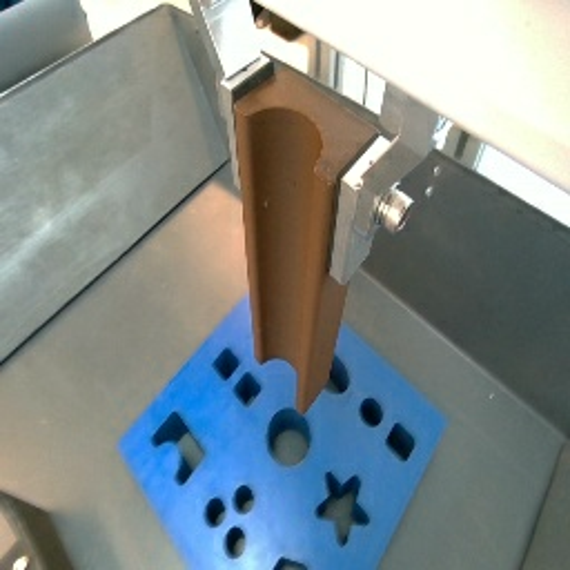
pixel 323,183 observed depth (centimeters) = 10.8
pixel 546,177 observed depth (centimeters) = 6.6
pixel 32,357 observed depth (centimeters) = 44.0
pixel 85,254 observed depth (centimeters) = 48.4
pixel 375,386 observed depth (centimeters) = 34.9
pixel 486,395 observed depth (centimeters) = 39.0
